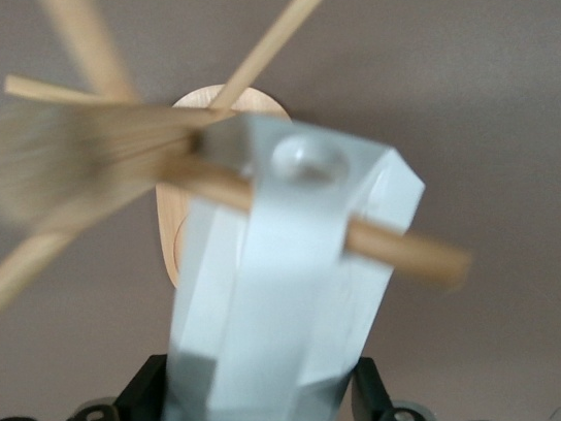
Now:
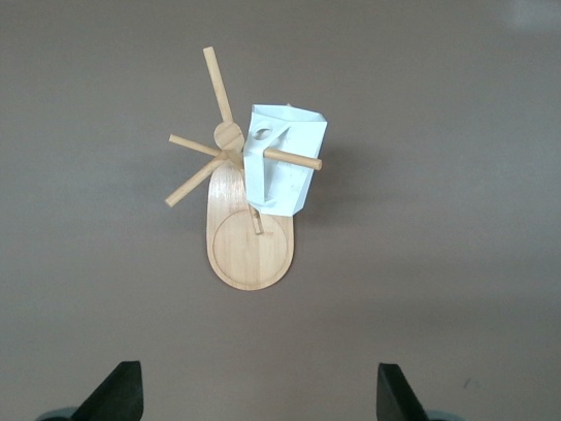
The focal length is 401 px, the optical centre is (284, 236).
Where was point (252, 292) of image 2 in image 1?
hidden
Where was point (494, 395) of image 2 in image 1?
out of view
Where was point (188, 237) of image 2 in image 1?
[132, 243]
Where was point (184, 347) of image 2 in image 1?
hidden
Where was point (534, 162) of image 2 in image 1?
out of view
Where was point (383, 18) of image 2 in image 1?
out of view
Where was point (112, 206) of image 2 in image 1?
out of view
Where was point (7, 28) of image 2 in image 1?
out of view
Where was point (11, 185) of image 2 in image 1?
out of view
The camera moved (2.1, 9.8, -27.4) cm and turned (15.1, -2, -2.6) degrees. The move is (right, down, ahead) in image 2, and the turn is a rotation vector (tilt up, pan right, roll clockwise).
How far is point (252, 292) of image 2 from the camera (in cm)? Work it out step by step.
In image 1: hidden, so can't triangulate
Depth ~ 65.1 cm
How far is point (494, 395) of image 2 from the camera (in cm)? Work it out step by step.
In image 1: out of view, so can't triangulate
Depth ~ 66.2 cm
